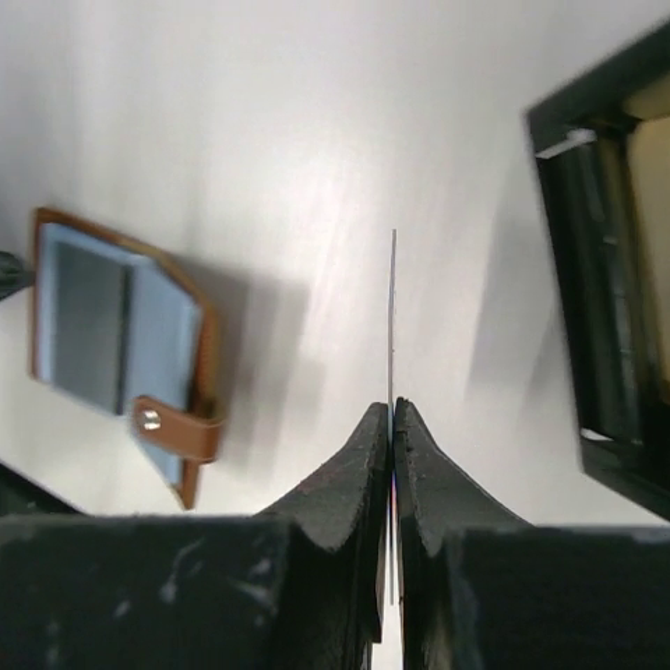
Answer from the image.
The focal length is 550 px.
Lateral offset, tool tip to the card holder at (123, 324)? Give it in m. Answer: 0.141m to the left
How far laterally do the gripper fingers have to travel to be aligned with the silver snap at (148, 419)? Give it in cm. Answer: 10.5cm to the left
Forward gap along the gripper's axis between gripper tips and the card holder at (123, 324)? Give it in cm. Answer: Roughly 10.5cm
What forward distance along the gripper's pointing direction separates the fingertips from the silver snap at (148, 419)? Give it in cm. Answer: Roughly 4.1cm
